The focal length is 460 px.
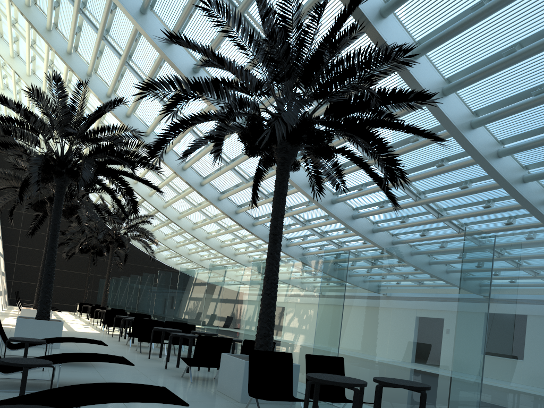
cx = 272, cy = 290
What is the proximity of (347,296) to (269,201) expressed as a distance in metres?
10.2

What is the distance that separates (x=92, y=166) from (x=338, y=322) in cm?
684

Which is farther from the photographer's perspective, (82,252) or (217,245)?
(82,252)

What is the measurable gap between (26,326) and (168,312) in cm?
715

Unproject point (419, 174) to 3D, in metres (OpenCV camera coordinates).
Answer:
(3.75, -2.94, 11.77)

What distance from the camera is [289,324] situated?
9.52m

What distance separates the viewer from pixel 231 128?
874 cm

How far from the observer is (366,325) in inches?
290

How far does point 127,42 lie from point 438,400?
534 inches

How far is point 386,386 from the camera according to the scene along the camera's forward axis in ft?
17.9

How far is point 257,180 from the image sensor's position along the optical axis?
9751mm

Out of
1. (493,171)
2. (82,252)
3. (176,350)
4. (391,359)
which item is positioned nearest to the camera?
(391,359)

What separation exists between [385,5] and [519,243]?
5425 millimetres

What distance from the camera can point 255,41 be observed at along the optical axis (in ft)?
23.2

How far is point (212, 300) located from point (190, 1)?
733 cm

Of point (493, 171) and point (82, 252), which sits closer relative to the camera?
point (493, 171)

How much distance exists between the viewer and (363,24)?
8345 mm

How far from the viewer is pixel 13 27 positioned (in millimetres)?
19011

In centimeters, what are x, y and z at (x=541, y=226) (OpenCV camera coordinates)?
(678, -160, 1165)

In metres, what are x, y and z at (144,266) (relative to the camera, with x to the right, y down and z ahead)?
(-10.18, -1.89, 36.89)

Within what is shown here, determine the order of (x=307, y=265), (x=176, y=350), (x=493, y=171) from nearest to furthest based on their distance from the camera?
(x=307, y=265) < (x=493, y=171) < (x=176, y=350)

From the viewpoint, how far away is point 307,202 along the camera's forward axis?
55.6ft

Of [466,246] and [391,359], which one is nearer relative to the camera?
[466,246]
